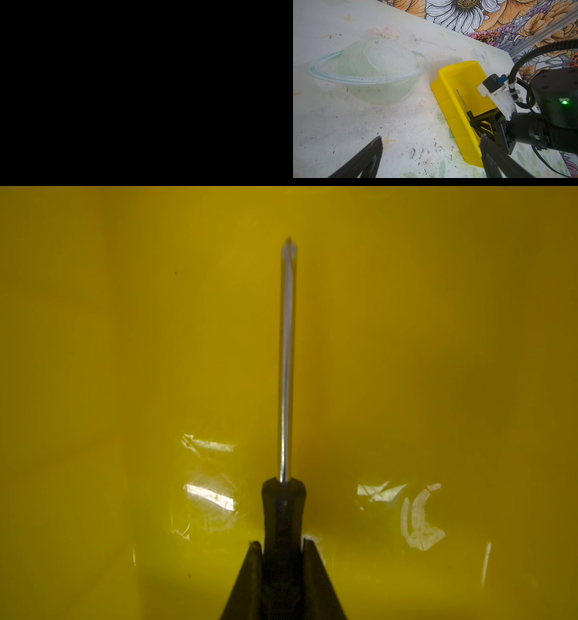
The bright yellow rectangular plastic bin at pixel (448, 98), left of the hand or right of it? Right.
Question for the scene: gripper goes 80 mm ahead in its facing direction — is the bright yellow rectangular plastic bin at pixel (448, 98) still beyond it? Yes.
